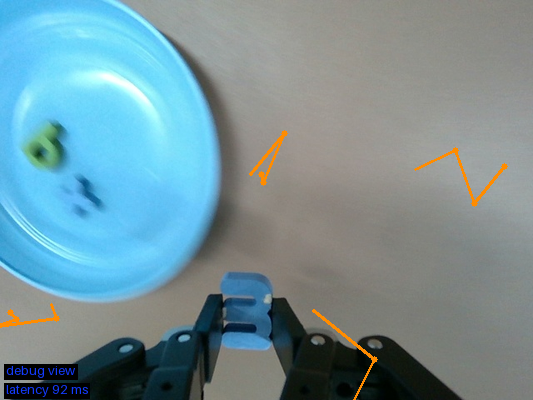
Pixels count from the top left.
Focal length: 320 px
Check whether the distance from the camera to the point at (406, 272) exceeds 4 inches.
yes
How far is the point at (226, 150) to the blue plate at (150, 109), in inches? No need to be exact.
2
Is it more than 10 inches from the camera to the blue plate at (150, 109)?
no
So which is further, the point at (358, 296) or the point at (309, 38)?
point at (358, 296)
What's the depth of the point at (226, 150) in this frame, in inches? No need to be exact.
9
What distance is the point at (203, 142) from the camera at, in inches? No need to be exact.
8
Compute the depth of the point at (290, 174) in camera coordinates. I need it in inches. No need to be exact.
8
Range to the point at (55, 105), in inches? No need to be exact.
9
